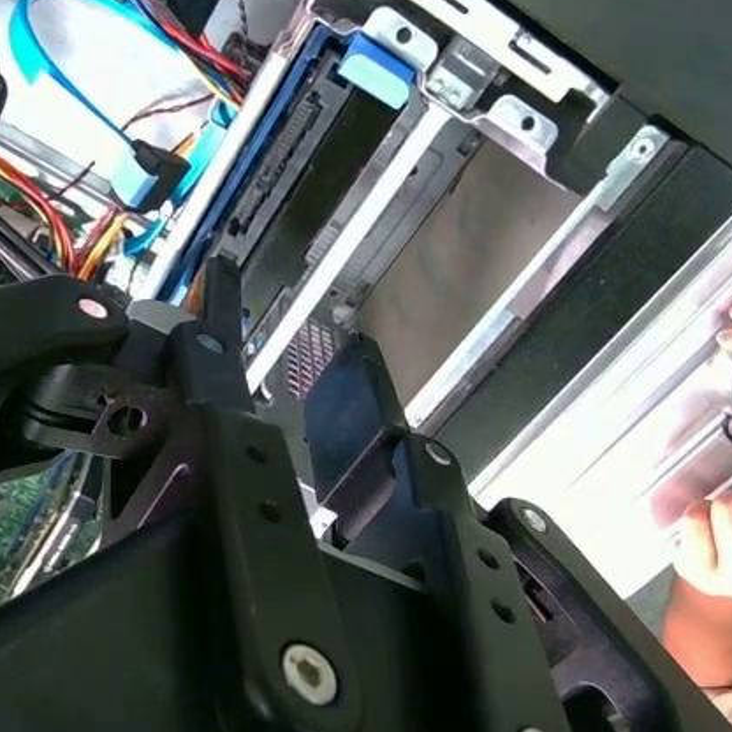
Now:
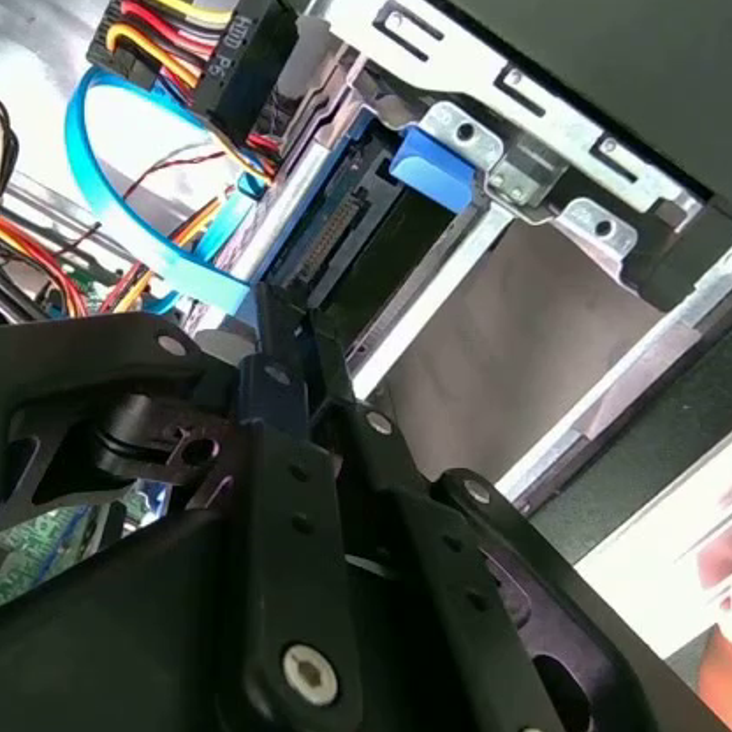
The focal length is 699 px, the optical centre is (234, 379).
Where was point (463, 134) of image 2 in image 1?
[402, 37]
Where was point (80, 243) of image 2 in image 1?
[65, 191]
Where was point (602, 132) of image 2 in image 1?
[519, 28]
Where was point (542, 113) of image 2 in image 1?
[466, 11]
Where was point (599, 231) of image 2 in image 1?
[524, 127]
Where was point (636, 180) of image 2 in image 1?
[549, 72]
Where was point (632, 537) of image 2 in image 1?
[593, 477]
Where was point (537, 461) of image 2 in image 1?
[477, 343]
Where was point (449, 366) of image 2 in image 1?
[413, 299]
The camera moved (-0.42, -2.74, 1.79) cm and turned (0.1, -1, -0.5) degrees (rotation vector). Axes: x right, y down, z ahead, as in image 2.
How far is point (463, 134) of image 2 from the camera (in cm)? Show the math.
In image 1: (402, 37)
Lens distortion: small
Corrected for the turn = (402, 37) rotated by (-0.1, 1, 0.5) degrees = (418, 39)
Shift in y = 39 - 134 = -95 px
Pixels from centre = 39 - 379 = -340 px
Depth = (focal length * move down - pixels from centre * move ahead) / shift = (699 * (-2.74) - (-340) * 1.79) / (-95) = (-1915.26 - (-608.6)) / (-95) = -1306.66 / (-95) = 13.8 cm
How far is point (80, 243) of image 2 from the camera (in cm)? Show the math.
In image 1: (65, 191)
Lens distortion: small
Corrected for the turn = (65, 191) rotated by (-0.1, 1, 0.5) degrees = (80, 192)
Shift in y = 192 - 243 = -51 px
Pixels from centre = 192 - 379 = -187 px
Depth = (focal length * move down - pixels from centre * move ahead) / shift = (699 * (-2.74) - (-187) * 1.79) / (-51) = (-1915.26 - (-334.73)) / (-51) = -1580.53 / (-51) = 31.0 cm
